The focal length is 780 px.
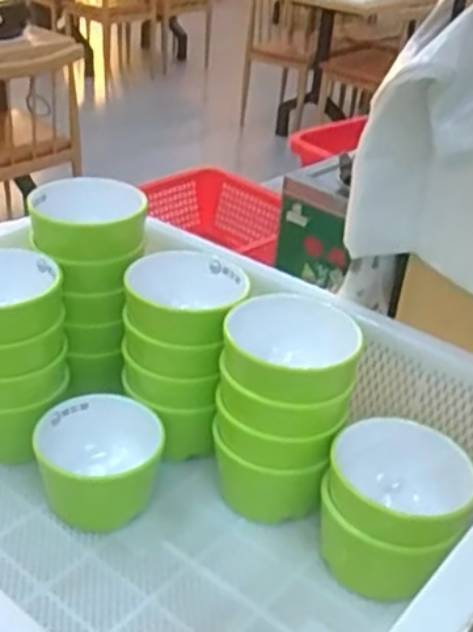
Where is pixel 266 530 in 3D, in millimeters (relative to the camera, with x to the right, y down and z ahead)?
(25, 183, 660)

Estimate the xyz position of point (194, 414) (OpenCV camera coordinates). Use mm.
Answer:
(-39, 89, 694)

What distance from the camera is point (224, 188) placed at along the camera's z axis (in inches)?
52.35

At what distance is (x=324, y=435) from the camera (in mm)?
617

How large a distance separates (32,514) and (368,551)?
286 mm

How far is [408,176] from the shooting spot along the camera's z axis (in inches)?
24.45

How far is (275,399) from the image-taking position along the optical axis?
60.2cm

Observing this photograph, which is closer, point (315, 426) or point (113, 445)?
point (315, 426)

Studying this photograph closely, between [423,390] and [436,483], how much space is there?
77 millimetres

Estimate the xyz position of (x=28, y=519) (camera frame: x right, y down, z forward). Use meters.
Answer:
(-0.180, 0.175, 0.653)

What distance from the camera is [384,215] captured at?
0.644 m

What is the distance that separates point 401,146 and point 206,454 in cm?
32.4

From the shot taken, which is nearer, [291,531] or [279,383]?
[279,383]

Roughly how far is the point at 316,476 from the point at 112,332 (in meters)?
0.237

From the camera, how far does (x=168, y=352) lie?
2.181 feet

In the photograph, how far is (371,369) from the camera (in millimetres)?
674

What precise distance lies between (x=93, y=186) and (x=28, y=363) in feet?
0.657

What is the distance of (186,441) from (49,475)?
0.479 feet

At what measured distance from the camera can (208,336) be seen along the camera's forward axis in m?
0.648

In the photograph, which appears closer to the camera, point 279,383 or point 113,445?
point 279,383

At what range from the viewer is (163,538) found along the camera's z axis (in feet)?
2.119
